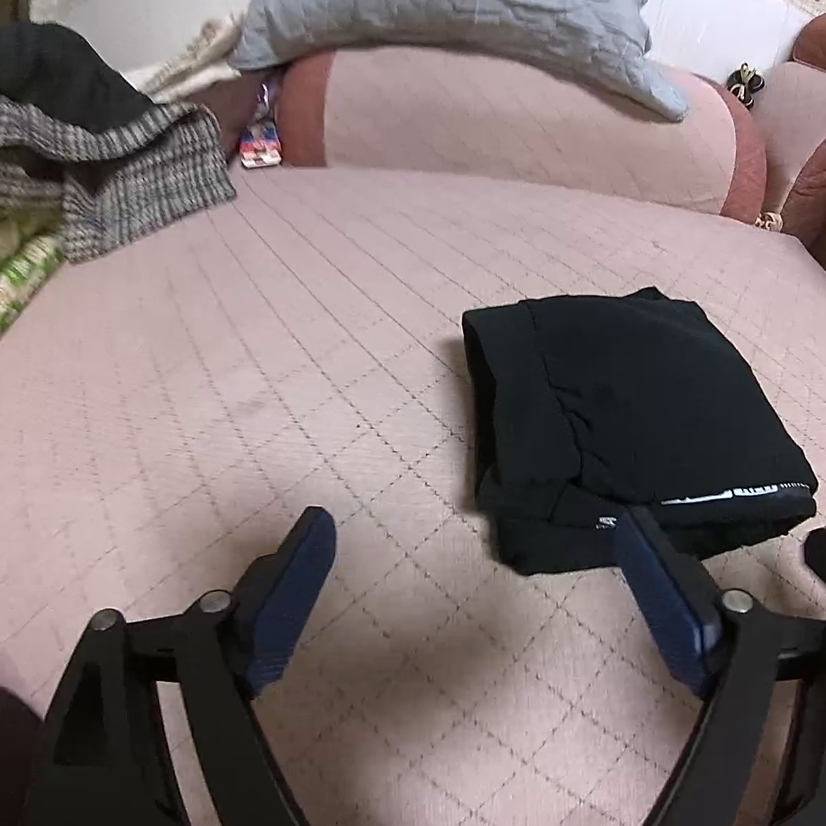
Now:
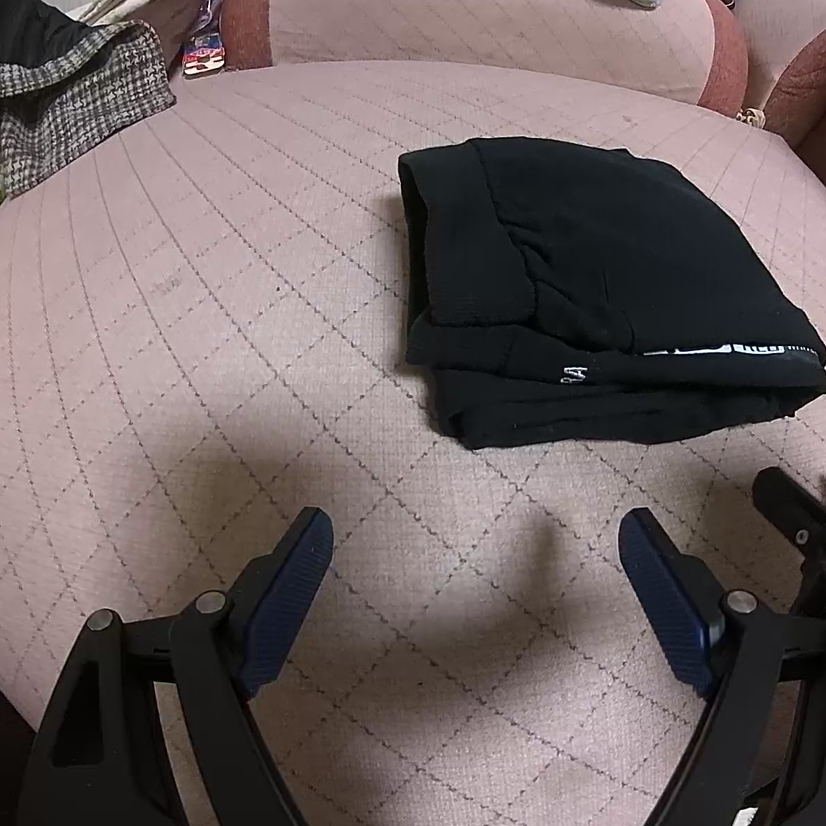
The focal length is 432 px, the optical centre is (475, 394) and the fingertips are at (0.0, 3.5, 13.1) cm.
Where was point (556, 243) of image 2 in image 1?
[596, 413]
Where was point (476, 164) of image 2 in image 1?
[529, 325]
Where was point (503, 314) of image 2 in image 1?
[554, 476]
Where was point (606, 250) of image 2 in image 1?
[636, 414]
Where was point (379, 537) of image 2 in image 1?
[451, 640]
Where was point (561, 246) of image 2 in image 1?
[600, 416]
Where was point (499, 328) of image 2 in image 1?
[550, 486]
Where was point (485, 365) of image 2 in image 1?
[537, 514]
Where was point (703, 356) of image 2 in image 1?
[708, 502]
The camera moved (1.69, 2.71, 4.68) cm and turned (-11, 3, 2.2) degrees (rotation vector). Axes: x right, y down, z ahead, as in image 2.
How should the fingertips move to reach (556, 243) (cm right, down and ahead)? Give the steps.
Match in image 1: (596, 413)
Lens distortion: too large to triangulate
Depth by eye ~ 16.8 cm
Right of the camera ~ 3.3 cm
Down from the camera ~ -6.2 cm
Offset = (right, down, depth) - fingertips = (3.3, -6.2, 16.8) - (0.0, 3.5, 13.1) = (3.3, -9.7, 3.7) cm
Would closing now pinch that exact spot? no
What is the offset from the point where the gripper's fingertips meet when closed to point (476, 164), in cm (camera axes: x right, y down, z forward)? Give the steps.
Match in image 1: (529, 325)
Lens distortion: too large to triangulate
Depth by eye ~ 18.7 cm
Right of the camera ~ 0.0 cm
Down from the camera ~ -11.1 cm
Offset = (right, down, depth) - fingertips = (0.0, -11.1, 18.7) - (0.0, 3.5, 13.1) = (0.0, -14.6, 5.6) cm
Would closing now pinch that exact spot? no
